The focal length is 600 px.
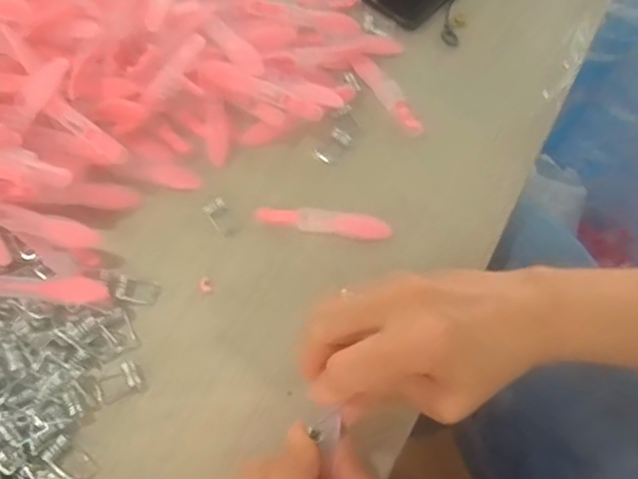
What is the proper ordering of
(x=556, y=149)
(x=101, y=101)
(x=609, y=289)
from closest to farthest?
1. (x=609, y=289)
2. (x=101, y=101)
3. (x=556, y=149)

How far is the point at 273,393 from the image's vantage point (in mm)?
317

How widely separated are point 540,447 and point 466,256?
136 mm

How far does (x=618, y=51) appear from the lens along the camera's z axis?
0.98 meters

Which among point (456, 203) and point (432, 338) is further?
point (456, 203)

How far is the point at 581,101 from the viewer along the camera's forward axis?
107.4 centimetres

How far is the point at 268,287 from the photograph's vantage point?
341mm

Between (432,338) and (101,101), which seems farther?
(101,101)

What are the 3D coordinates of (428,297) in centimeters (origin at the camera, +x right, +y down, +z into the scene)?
(4.7, 2.5, 26.3)

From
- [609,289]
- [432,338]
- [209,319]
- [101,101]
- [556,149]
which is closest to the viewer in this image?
[432,338]

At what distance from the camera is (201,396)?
316 millimetres

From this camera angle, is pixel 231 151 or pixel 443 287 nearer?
pixel 443 287

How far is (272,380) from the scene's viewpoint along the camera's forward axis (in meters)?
0.32

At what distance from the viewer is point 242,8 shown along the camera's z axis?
1.296 ft

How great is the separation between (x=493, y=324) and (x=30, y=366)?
0.23 meters

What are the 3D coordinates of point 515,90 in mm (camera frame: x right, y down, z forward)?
(128, -97, 395)

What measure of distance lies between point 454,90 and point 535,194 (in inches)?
16.78

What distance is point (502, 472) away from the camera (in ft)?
1.34

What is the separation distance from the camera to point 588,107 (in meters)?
1.08

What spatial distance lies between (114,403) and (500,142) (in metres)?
0.27

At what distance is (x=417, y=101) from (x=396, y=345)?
187mm

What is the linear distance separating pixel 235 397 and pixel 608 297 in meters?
0.19

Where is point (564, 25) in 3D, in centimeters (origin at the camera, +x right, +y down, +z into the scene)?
(16.9, -14.7, 41.7)
